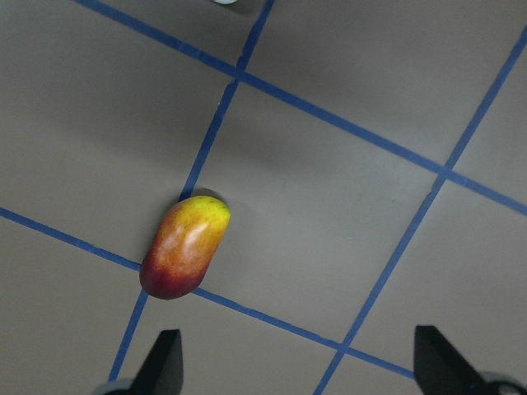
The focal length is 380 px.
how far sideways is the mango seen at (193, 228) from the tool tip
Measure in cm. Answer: left: 8.2
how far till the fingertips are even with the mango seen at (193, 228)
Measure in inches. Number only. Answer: 7.8
